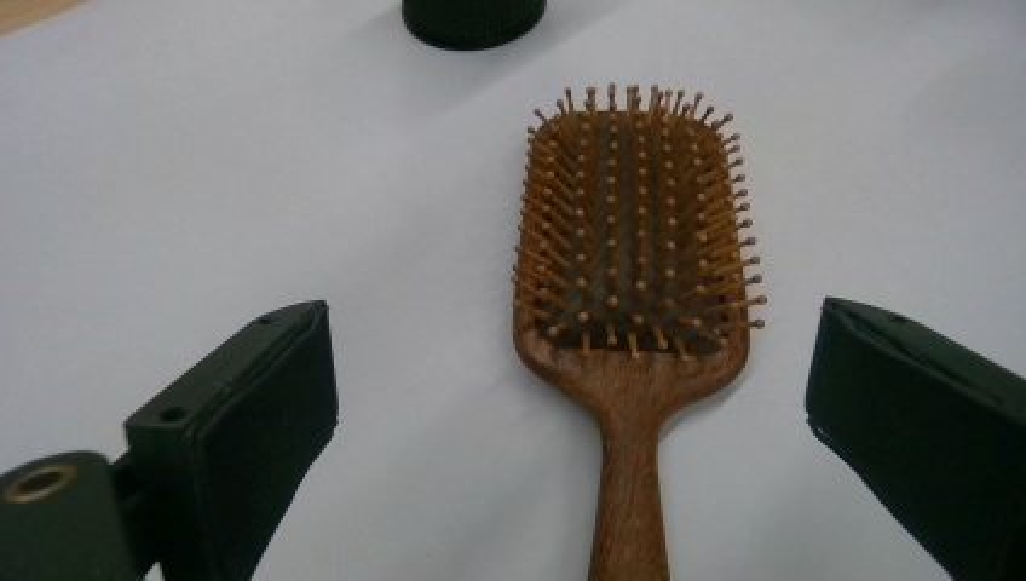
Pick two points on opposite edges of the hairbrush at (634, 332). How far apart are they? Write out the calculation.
True size ≈ 8.1 cm
Edge pixels: (514, 332), (748, 332)
Size in the image = 748 − 514 = 234 px
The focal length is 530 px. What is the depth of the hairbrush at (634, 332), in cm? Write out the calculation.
Distance from the camera = focal length × true size ÷ size in the image = 530 × 8.1 ÷ 234 = 18.3 cm
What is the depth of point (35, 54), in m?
0.303
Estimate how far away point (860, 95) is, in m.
0.253
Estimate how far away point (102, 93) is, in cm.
28.4
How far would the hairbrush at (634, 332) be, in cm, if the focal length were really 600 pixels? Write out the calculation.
Distance from the camera = focal length × true size ÷ size in the image = 600 × 8.1 ÷ 234 = 20.8 cm
